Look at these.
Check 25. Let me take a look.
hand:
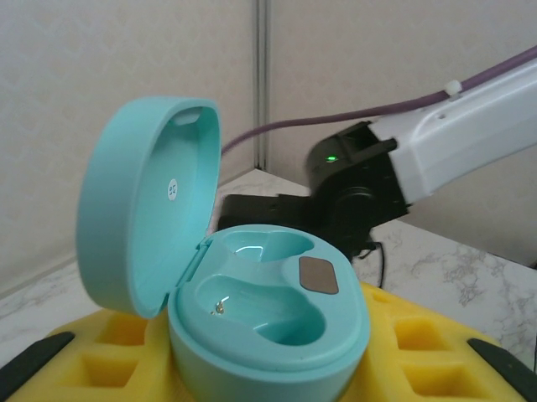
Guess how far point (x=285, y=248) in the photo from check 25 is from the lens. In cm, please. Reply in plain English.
In camera coordinates, point (x=285, y=248) in the photo from check 25 has a depth of 9.4cm.

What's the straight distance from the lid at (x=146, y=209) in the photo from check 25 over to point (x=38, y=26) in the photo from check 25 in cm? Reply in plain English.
Between the lid at (x=146, y=209) in the photo from check 25 and point (x=38, y=26) in the photo from check 25, the distance is 57.8cm.

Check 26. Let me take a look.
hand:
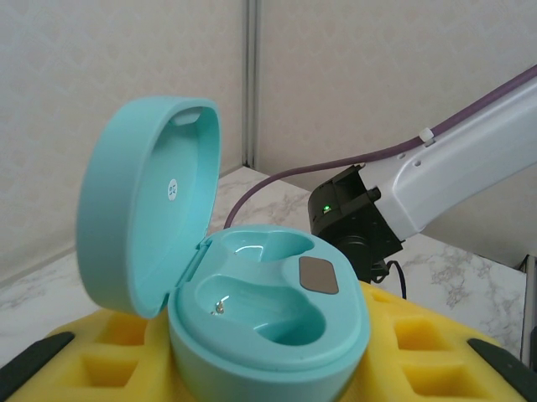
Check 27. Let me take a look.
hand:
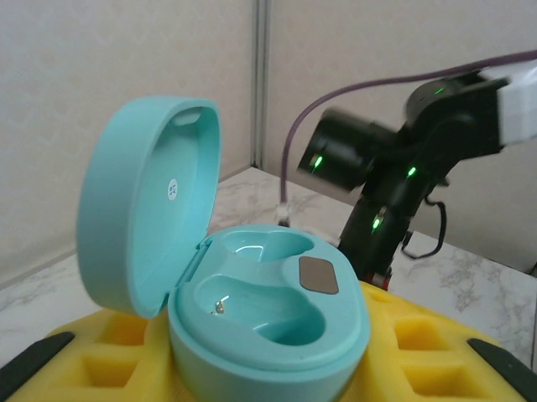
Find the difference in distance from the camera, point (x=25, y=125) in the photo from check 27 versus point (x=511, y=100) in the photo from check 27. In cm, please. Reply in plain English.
The range offset of point (x=25, y=125) in the photo from check 27 beyond point (x=511, y=100) in the photo from check 27 is 26.0cm.

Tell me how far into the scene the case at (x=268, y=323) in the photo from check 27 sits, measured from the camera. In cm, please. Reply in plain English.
From where the picture was taken, the case at (x=268, y=323) in the photo from check 27 is about 6.4cm away.

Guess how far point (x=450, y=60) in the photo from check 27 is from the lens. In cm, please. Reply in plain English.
The camera sees point (x=450, y=60) in the photo from check 27 at a depth of 62.1cm.

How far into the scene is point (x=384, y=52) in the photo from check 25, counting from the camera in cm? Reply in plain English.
The depth at point (x=384, y=52) in the photo from check 25 is 69.7cm.

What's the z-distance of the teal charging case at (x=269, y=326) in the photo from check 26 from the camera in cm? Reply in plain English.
The camera sees the teal charging case at (x=269, y=326) in the photo from check 26 at a depth of 6.3cm.

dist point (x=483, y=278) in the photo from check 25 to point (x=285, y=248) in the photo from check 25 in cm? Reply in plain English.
The distance from point (x=483, y=278) in the photo from check 25 to point (x=285, y=248) in the photo from check 25 is 64.7cm.

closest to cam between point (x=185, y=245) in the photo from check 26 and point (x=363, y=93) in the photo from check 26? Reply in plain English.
Looking at point (x=185, y=245) in the photo from check 26 and point (x=363, y=93) in the photo from check 26, what sits nearer the lens is point (x=185, y=245) in the photo from check 26.

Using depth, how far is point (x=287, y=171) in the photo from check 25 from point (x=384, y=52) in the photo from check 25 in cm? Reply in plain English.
The distance separating point (x=287, y=171) in the photo from check 25 and point (x=384, y=52) in the photo from check 25 is roughly 42.3cm.

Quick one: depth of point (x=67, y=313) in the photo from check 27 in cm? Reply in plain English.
The camera's distance to point (x=67, y=313) in the photo from check 27 comes out to 49.6cm.

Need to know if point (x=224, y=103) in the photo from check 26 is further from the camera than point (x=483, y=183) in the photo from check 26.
Yes

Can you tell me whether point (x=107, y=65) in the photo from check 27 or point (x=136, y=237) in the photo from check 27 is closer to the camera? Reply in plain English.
Of point (x=107, y=65) in the photo from check 27 and point (x=136, y=237) in the photo from check 27, the shallower in depth is point (x=136, y=237) in the photo from check 27.

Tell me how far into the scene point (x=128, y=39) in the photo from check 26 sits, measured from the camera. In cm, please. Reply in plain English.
From where the picture was taken, point (x=128, y=39) in the photo from check 26 is about 59.2cm away.

